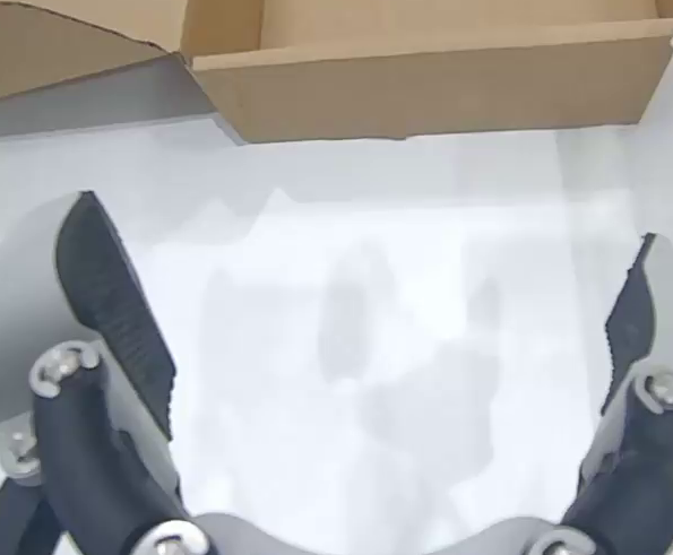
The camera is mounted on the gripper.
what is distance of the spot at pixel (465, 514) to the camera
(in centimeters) 21.4 cm
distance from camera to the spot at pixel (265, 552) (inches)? 2.7 in
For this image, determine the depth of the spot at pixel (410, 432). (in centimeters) 22.3 cm
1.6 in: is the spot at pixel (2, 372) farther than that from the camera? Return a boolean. true
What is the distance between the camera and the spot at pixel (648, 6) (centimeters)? 25.2 cm
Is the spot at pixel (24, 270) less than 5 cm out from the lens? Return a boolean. false
